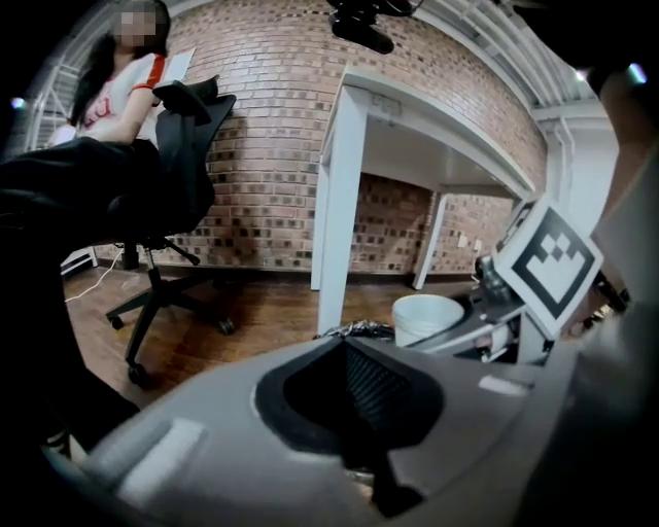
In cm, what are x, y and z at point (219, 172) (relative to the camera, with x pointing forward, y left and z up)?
(60.1, 54.9, 43.5)

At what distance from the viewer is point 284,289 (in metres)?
0.786

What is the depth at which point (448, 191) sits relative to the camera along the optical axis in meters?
0.662

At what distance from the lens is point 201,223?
0.666 metres

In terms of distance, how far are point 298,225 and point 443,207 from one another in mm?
806

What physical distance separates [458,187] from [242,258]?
3.798ft

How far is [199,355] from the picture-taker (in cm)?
36.6

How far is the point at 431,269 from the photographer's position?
965 millimetres

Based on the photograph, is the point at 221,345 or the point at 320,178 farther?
the point at 320,178

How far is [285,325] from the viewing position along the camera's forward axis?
1.864 ft

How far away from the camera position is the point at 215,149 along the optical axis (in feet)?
1.820

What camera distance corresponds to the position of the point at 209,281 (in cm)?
75.0

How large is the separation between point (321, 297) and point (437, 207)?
82.3cm

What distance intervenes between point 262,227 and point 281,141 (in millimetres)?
434

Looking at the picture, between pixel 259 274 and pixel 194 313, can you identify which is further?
pixel 259 274

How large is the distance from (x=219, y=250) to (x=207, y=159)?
1.590 ft

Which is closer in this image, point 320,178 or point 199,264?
point 320,178

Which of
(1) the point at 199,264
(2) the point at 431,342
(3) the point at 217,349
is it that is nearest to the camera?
(2) the point at 431,342

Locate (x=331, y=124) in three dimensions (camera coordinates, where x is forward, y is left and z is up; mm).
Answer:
(313, 1, 343)

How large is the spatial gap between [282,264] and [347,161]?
676 mm

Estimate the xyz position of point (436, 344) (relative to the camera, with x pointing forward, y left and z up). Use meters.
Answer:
(0.088, -0.073, -0.059)

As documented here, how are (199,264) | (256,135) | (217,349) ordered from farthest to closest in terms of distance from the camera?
(199,264) → (256,135) → (217,349)

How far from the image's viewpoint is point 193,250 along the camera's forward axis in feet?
2.307
